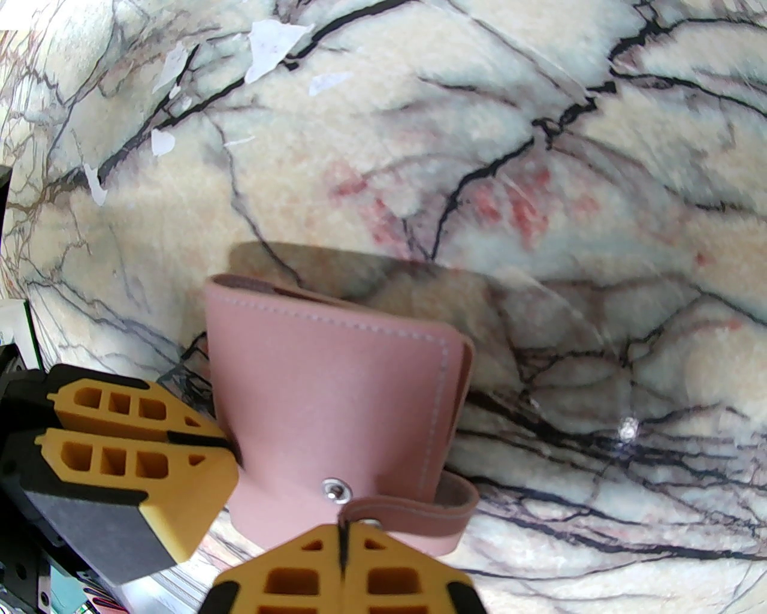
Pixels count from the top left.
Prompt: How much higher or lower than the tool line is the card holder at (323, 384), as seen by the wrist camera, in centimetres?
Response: 2.5 cm up.

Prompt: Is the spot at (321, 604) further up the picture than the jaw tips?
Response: No.

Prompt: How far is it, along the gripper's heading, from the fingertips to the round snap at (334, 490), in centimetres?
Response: 1.1 cm.

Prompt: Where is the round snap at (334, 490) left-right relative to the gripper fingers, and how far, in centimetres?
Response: 0.6 cm left.

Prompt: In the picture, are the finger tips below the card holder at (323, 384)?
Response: Yes.

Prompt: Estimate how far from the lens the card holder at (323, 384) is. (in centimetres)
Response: 9.6 cm.

